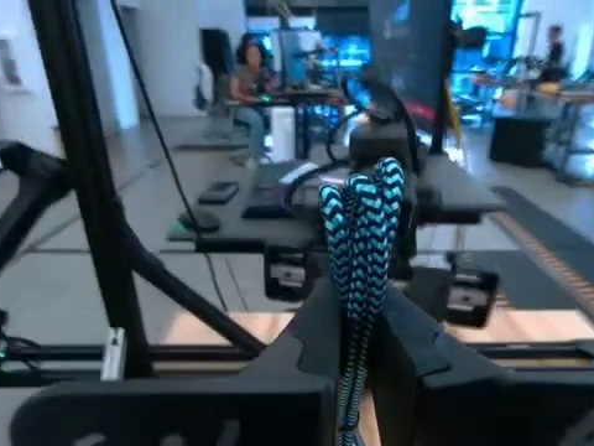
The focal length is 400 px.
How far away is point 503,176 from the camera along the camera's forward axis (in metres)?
4.071

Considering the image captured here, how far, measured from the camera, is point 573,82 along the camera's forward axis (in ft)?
13.715

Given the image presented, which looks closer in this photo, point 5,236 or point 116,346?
point 116,346

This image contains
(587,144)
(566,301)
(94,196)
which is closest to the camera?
(94,196)

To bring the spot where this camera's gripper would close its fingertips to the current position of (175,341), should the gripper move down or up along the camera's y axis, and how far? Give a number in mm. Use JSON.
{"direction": "down", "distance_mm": 177}

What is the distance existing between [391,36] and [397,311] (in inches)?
40.29

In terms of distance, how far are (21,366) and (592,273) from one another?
2799mm

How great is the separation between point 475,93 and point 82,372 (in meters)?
5.535

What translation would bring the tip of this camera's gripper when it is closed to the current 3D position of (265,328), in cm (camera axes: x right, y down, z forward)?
(-6.9, 16.4, 58.9)

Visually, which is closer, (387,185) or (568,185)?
(387,185)

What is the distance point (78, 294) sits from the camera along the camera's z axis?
2316 mm

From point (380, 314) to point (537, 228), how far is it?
3373mm

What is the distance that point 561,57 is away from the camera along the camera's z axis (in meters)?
4.542

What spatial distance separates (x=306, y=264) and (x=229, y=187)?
855 mm

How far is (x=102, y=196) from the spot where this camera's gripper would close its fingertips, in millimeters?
452

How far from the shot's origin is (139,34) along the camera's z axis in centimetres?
514.3

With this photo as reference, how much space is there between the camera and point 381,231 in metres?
0.089

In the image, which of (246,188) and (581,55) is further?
(581,55)

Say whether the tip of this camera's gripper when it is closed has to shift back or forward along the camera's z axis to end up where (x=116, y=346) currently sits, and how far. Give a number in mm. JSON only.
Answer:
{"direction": "forward", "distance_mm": 440}

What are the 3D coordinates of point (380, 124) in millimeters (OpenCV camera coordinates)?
(75, -88, 356)

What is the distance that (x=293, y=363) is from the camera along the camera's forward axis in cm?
6.2

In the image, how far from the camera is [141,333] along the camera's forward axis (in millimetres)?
576

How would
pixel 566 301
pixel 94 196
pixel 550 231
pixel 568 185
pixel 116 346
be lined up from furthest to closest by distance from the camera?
pixel 568 185 → pixel 550 231 → pixel 566 301 → pixel 116 346 → pixel 94 196

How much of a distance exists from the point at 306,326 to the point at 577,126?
197.29 inches

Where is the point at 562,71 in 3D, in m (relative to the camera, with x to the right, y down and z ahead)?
(3.048, -1.739, 4.429)

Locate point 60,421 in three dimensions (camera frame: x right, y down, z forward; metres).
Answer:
(-0.021, 0.017, 0.036)

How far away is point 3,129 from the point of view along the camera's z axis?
4.059 metres
